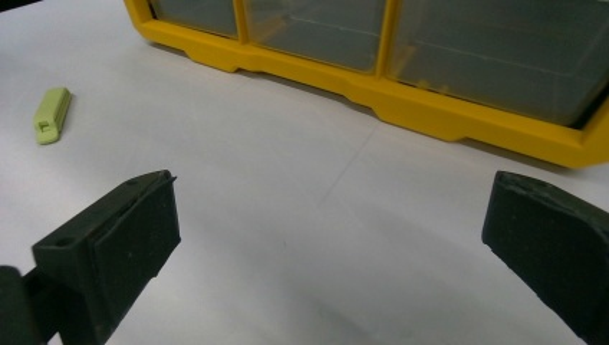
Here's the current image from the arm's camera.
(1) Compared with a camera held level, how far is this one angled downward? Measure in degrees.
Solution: 46
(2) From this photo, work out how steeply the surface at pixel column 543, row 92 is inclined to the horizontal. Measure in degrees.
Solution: 89
